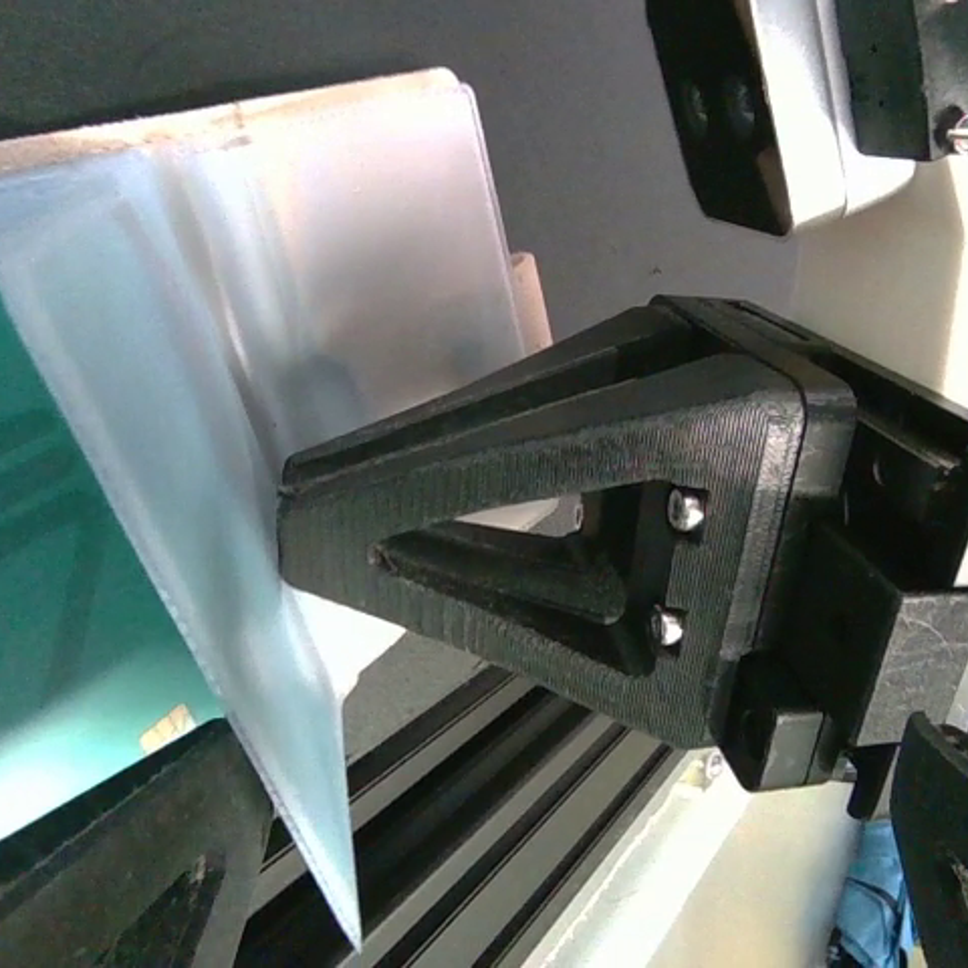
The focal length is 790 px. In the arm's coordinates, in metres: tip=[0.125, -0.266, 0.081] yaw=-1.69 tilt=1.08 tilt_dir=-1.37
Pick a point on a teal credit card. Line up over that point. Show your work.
Teal credit card: pixel (65, 674)
Going straight down, the gripper lands at: (205, 650)
Offset right in the picture: about -0.022 m
Offset up in the picture: about 0.003 m
Picture right, in the arm's axes = (cos(yaw), sin(yaw)) = (cos(-1.69), sin(-1.69)) = (-0.119, -0.993)
Picture up, in the arm's axes = (-sin(yaw), cos(yaw)) = (0.993, -0.119)
Move = offset right * picture right + offset up * picture up = -0.022 * (-0.119, -0.993) + 0.003 * (0.993, -0.119) = (0.006, 0.021) m
New position = tip + move = (0.125, -0.266) + (0.006, 0.021) = (0.131, -0.245) m
Length of the move = sqrt(0.006^2 + 0.021^2) = 0.022 m
Lined up before the move (within 0.02 m)? 0.022 >= 0.02, so no
